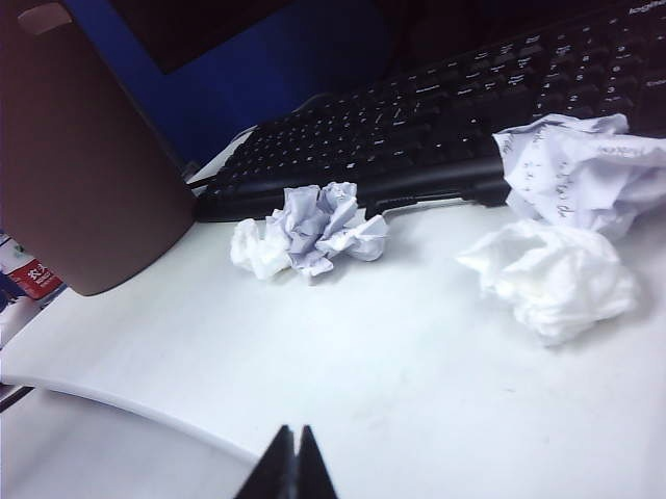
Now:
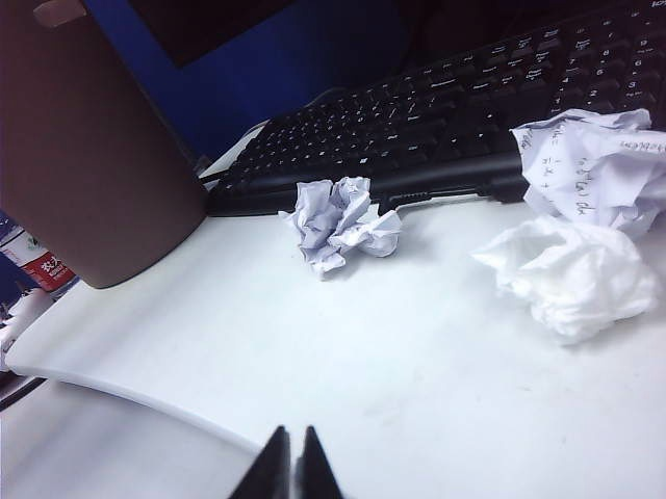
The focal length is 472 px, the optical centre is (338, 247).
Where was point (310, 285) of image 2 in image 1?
[298, 289]
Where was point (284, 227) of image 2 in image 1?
[272, 232]
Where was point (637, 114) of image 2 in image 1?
[614, 119]
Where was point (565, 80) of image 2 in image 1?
[546, 85]
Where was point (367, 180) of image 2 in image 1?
[354, 185]
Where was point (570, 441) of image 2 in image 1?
[553, 440]
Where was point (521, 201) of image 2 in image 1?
[504, 204]
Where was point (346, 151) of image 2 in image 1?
[333, 156]
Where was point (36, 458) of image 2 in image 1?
[25, 468]
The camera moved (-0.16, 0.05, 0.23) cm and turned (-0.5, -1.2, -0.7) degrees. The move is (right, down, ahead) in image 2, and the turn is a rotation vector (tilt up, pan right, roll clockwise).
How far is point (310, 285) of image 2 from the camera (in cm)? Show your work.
Same point in image 1: (298, 289)
Lens distortion: small
With the camera's turn undone = (298, 289) rotated by (0.5, 1.2, 0.7) degrees = (307, 284)
Parallax in x = 307 - 310 = -3 px, too small to triangulate
Estimated depth: about 30.0 cm
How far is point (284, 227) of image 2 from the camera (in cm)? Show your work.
Same point in image 1: (272, 232)
Lens distortion: small
With the camera's turn undone = (272, 232) rotated by (0.5, 1.2, 0.7) degrees = (282, 227)
Parallax in x = 282 - 284 = -2 px, too small to triangulate
Estimated depth: about 39.0 cm
